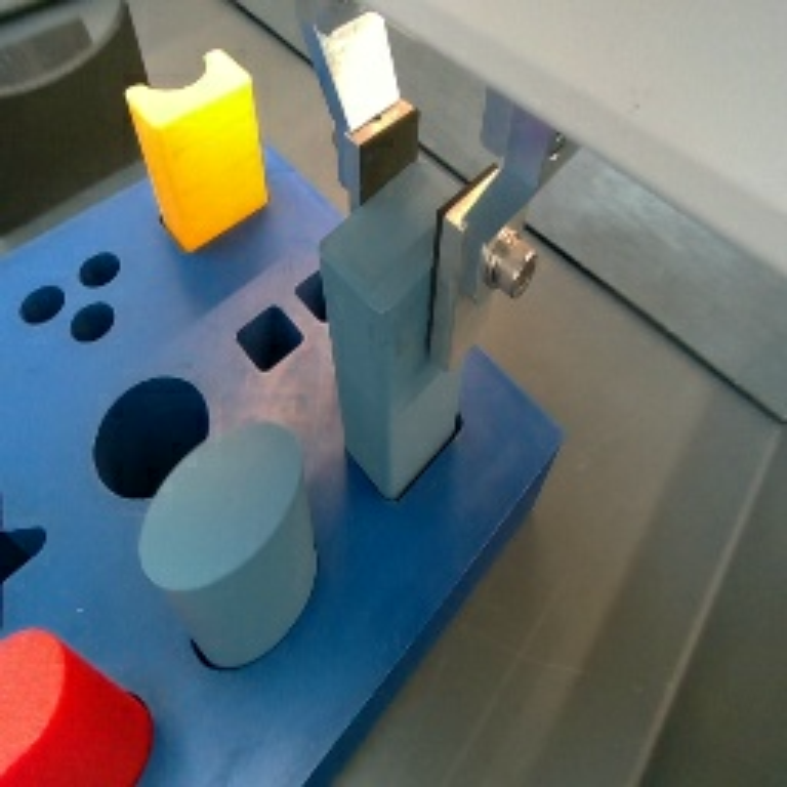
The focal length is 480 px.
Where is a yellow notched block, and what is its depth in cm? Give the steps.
Position in the image: (192, 146)
Opposite edges: (149, 167), (261, 133)
Apparent size = √((261 - 149)² + (167 - 133)²) = 117 px
Actual size ≈ 5.1 cm
Depth = focal length × actual size / apparent size = 480 × 5.1 / 117 = 20.9 cm
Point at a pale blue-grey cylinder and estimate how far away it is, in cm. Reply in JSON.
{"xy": [229, 545], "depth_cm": 11.1}
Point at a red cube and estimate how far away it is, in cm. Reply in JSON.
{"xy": [56, 727], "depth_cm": 9.6}
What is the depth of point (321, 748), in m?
0.137
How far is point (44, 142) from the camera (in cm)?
30.6
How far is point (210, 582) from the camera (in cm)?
10.7
